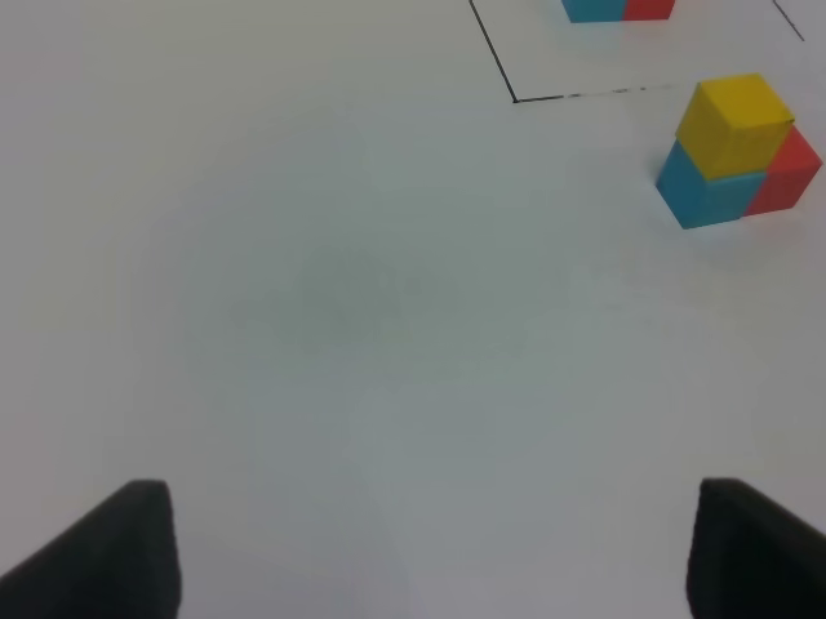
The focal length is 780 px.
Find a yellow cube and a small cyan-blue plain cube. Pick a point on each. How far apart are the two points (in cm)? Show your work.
Yellow cube: at (736, 125), depth ≈ 40.9 cm
Small cyan-blue plain cube: at (698, 200), depth ≈ 45.2 cm
Offset in the image plane ≈ 3.3 cm
Depth offset = 45.2 - 40.9 = 4.3 cm
Straight-line distance = √(offset in the image plane² + depth offset²) = √(3.3² + 4.3²) = 5.4 cm
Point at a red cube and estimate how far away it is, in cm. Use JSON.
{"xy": [795, 164], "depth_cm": 45.2}
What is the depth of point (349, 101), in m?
0.496
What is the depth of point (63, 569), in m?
0.088
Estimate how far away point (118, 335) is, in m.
0.381
